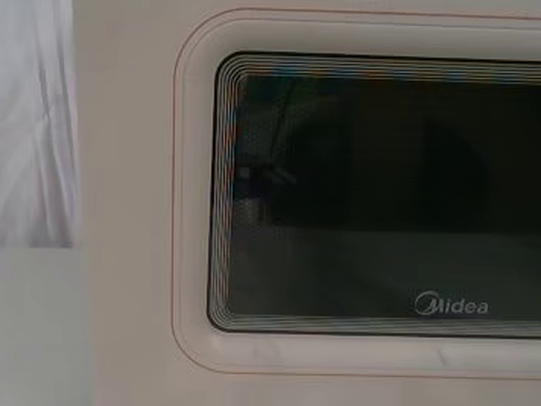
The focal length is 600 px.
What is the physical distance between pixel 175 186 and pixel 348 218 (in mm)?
75

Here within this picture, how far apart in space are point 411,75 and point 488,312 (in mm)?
118

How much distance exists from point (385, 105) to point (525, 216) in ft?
0.268

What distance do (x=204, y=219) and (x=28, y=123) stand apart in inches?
15.37

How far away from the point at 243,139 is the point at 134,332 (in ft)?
0.329

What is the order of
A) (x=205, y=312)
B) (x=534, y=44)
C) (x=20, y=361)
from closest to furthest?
(x=534, y=44)
(x=205, y=312)
(x=20, y=361)

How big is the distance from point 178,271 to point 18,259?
0.321 m

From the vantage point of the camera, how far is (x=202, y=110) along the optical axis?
23.4 centimetres

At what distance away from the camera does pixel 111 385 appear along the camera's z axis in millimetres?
274

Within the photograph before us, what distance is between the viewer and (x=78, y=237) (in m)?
0.613

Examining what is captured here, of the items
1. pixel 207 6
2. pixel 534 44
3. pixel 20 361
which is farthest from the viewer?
pixel 20 361

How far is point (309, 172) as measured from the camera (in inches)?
9.94

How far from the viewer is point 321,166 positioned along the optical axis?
25.2 centimetres

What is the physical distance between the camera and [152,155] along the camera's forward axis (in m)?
0.237

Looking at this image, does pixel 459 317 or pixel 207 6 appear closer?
pixel 207 6

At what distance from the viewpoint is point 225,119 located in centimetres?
23.9

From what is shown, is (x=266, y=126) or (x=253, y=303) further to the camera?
(x=253, y=303)

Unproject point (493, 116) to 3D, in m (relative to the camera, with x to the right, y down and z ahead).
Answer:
(0.088, -0.034, 0.253)

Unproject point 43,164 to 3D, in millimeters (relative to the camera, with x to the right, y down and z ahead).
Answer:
(-227, -39, 586)

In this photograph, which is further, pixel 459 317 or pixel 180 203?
pixel 459 317

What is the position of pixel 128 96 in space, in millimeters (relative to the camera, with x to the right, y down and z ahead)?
(-54, -40, 228)

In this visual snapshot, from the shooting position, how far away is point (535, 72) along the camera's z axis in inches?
9.77

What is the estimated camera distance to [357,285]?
0.274m
